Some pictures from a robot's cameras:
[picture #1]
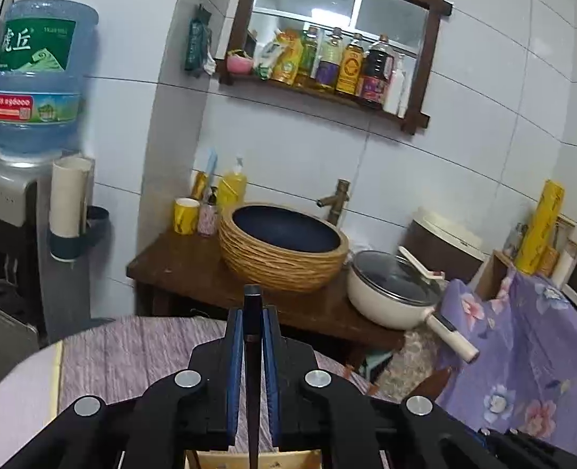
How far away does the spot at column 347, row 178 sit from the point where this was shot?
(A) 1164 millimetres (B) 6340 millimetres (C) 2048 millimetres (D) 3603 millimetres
(A)
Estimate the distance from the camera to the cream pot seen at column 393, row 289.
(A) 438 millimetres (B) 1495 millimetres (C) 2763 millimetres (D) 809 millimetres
(D)
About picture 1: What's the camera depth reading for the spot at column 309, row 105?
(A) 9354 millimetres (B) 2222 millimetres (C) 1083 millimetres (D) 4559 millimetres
(C)
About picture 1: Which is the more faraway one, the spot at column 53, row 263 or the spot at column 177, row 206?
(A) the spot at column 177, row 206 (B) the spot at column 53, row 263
(A)
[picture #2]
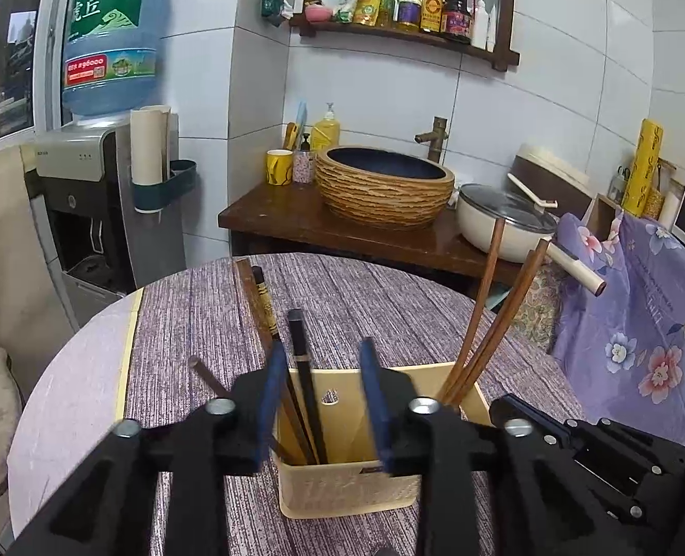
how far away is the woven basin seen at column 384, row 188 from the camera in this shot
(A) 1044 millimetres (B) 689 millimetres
(B)
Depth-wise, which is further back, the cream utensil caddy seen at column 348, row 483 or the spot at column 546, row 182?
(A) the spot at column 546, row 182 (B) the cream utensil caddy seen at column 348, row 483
(A)
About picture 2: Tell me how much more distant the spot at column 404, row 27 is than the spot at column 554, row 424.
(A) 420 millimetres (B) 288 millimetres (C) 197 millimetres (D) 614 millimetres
(D)
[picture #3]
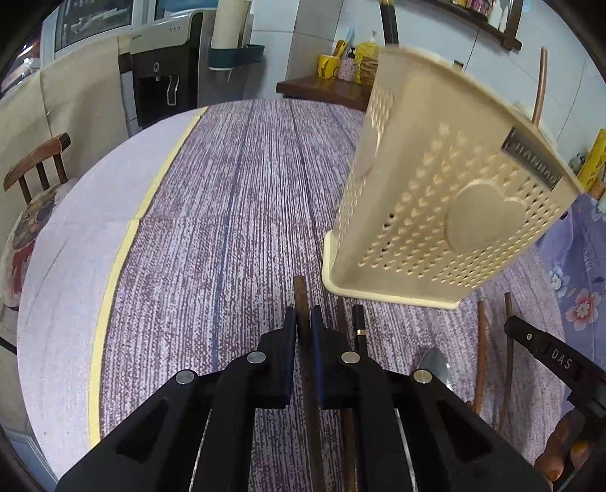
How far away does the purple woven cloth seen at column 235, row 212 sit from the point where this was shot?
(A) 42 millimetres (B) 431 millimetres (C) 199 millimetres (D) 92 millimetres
(C)
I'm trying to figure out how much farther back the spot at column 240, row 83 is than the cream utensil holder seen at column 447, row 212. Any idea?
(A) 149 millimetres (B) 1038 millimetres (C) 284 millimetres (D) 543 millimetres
(D)
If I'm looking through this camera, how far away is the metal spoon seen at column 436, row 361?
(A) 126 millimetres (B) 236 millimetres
(A)
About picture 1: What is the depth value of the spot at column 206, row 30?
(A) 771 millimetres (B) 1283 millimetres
(A)
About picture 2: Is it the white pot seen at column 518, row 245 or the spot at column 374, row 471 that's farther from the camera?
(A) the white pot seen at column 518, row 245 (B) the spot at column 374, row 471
(A)
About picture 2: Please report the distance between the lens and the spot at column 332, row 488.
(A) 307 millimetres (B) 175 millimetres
(B)
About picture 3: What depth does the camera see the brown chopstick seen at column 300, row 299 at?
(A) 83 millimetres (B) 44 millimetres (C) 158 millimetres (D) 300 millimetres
(C)
